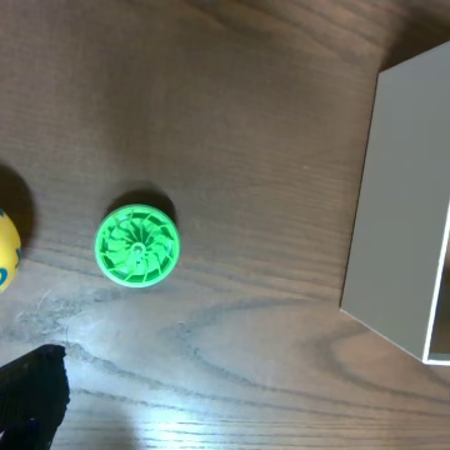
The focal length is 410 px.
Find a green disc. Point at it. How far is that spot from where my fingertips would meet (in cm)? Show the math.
Where the fingertips would meet: at (250, 369), depth ≈ 9.5 cm
Green disc: at (135, 245), depth ≈ 24.9 cm
Forward = object depth - fingertip depth = 24.9 - 9.5 = 15.4 cm
Right of the fingertips ≈ -7.2 cm
Down from the fingertips ≈ -2.2 cm
Straight-line distance = √(forward² + right² + down²) = √(15.4² + (-7.2)² + (-2.2)²) = 17.1 cm
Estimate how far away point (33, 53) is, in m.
0.25
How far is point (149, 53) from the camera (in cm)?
26.6
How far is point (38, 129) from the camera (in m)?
0.25
